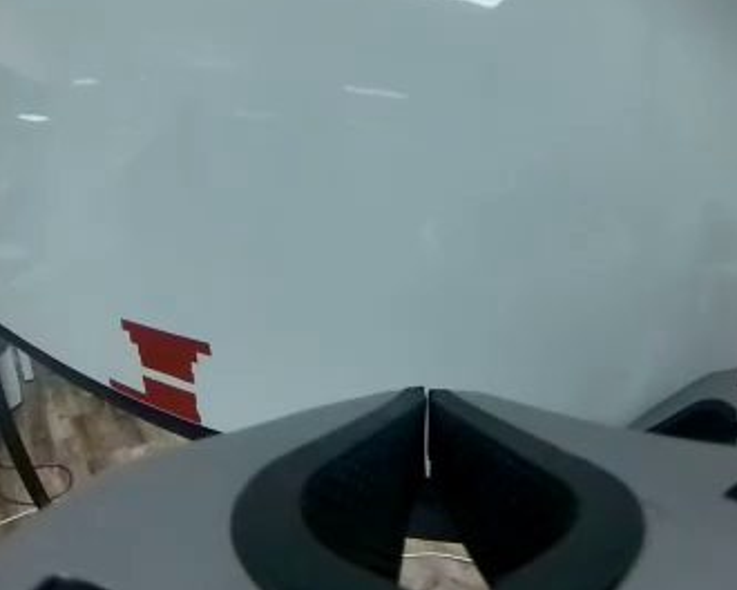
Of point 599,202 and point 369,423, which has the smaller depth?
(a) point 599,202
(b) point 369,423
b
How far away from the viewer does point 427,61 sit?
(a) 24 centimetres
(b) 17 centimetres
(c) 33 centimetres
(d) 47 centimetres
b
Tell me the depth offset from point 572,425 to point 691,112. Measure in centimetres. Roughly is fine.
5 centimetres
Compute the depth of point 668,271 in camera coordinates.
(a) 8 centimetres
(b) 16 centimetres
(c) 23 centimetres
(d) 11 centimetres
b
